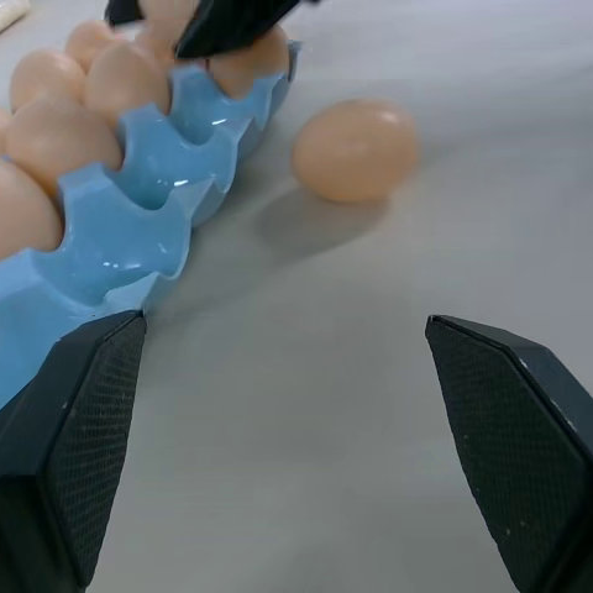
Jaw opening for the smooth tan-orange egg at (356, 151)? 4.7 cm
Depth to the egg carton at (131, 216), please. 17.9 cm
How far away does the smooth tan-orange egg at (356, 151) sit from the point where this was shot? 17.9 cm
